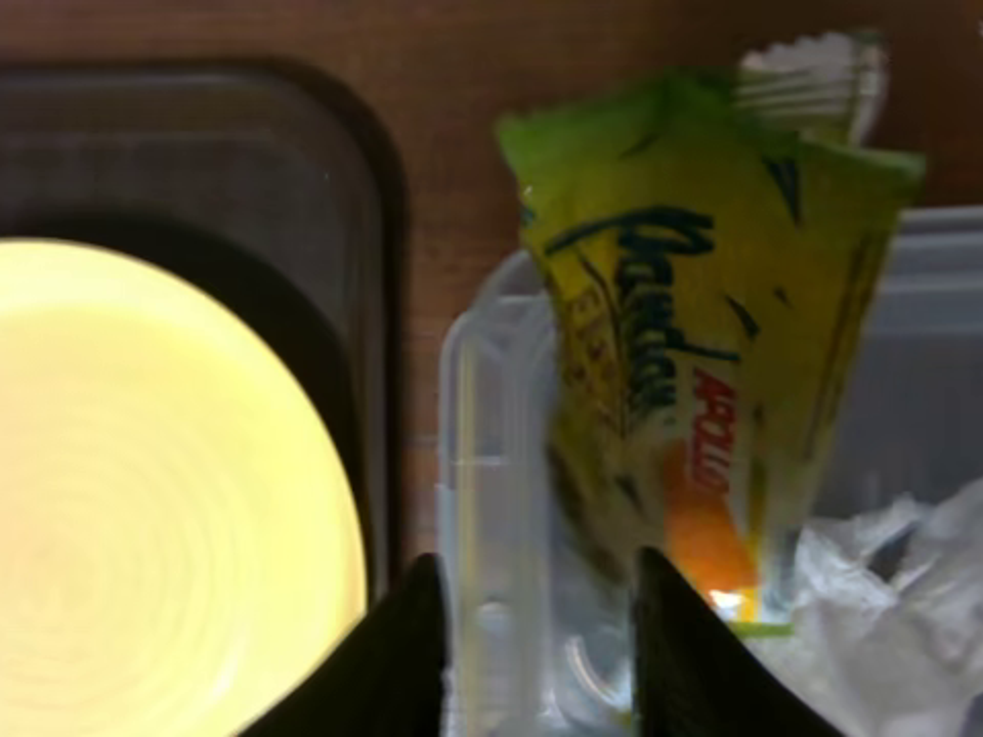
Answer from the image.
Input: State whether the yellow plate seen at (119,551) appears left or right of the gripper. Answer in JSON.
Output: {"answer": "left"}
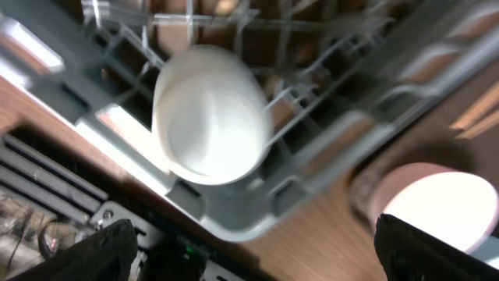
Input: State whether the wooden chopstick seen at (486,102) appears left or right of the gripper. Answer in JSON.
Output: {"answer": "right"}
